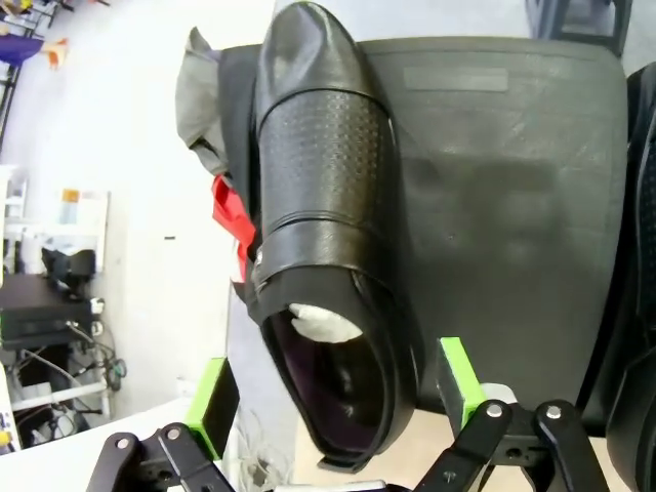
The surface at (22, 283) has a depth from the camera of one hundred ninety-five centimetres.
From the camera's viewpoint, the closer of the surface at (227, 274) and the surface at (35, 240) is the surface at (227, 274).
distance from the surface at (177, 46) to the surface at (35, 240) is roughly two hundred twenty-one centimetres
Of the surface at (35, 375) and the surface at (308, 145), the shallower in depth is the surface at (308, 145).
